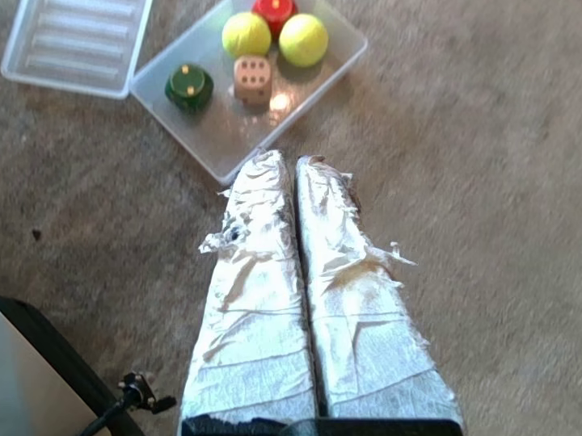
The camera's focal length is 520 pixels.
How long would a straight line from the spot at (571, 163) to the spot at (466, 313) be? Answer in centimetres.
Roughly 25.8 cm
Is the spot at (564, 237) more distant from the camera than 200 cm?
No
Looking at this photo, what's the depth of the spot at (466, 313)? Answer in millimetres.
Roughly 691 mm
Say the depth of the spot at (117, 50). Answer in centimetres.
Roughly 70.8 cm
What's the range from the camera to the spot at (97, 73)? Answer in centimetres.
Roughly 70.0 cm
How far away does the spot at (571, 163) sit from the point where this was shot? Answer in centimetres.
Roughly 74.1 cm
